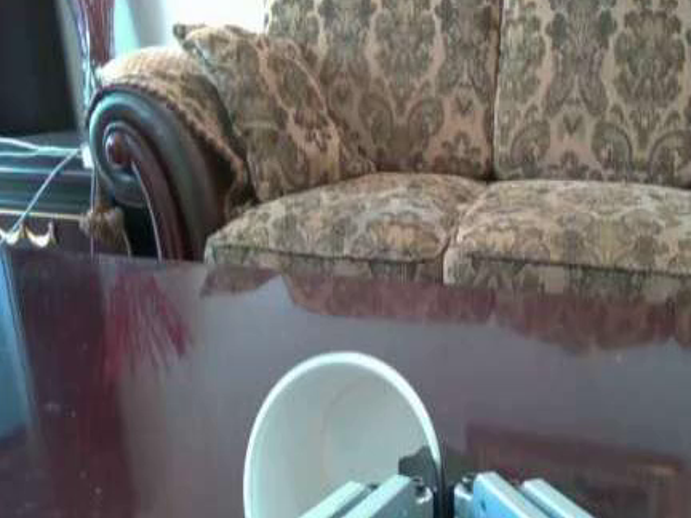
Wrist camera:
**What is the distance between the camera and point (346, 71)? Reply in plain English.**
Point (346, 71) sits 158.9 cm from the camera.

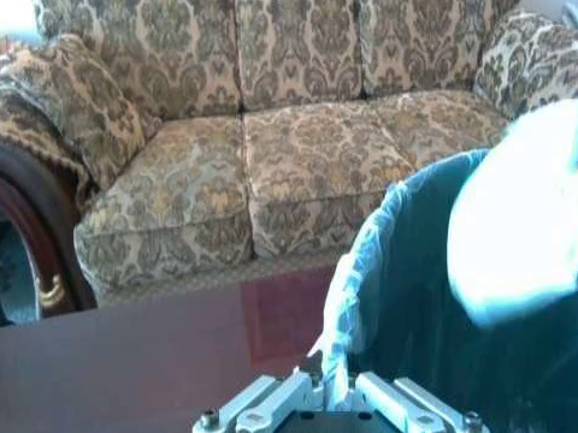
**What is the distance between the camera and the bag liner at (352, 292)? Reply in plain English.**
The bag liner at (352, 292) sits 23.3 cm from the camera.

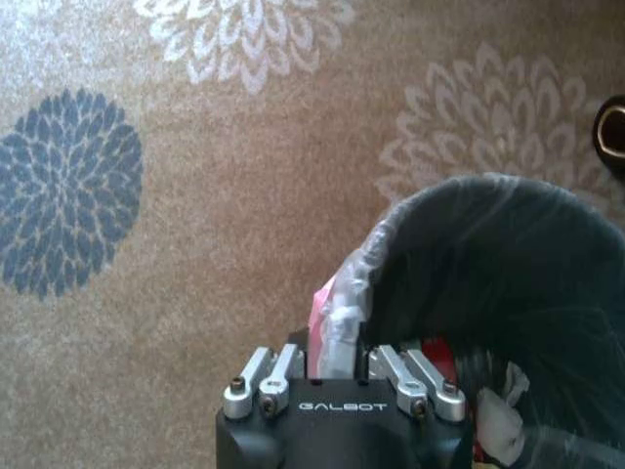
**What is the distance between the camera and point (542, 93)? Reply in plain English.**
Point (542, 93) sits 49.4 cm from the camera.

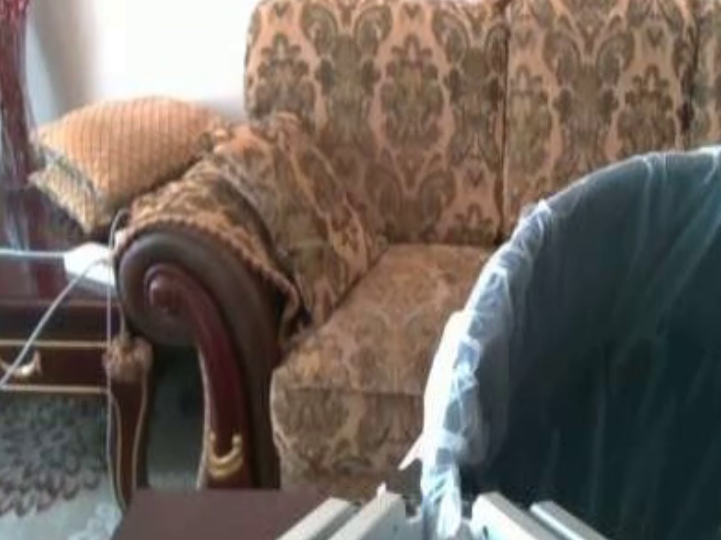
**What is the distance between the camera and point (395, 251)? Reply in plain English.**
Point (395, 251) sits 168.4 cm from the camera.

